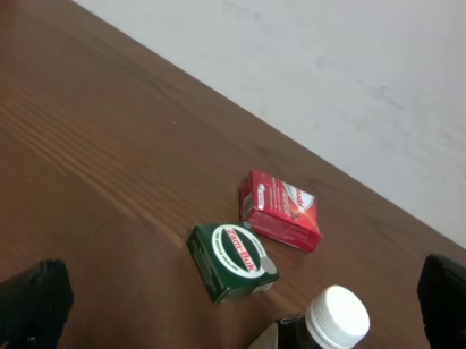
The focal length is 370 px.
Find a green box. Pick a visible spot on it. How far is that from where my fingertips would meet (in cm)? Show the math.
Where the fingertips would meet: pixel (234, 275), depth ≈ 9.5 cm
Green box: pixel (239, 273), depth ≈ 29.9 cm
Forward = object depth − fingertip depth = 29.9 − 9.5 = 20.4 cm
Right of the fingertips ≈ 0.2 cm
Down from the fingertips ≈ 7.1 cm
Total distance = √(forward² + right² + down²) = √(20.4² + 0.2² + 7.1²) = 21.6 cm
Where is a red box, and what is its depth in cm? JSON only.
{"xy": [277, 206], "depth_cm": 38.4}
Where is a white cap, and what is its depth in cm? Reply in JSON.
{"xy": [338, 318], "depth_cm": 19.2}
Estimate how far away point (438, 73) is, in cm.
53.7
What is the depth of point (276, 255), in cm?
38.0
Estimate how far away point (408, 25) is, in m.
0.52
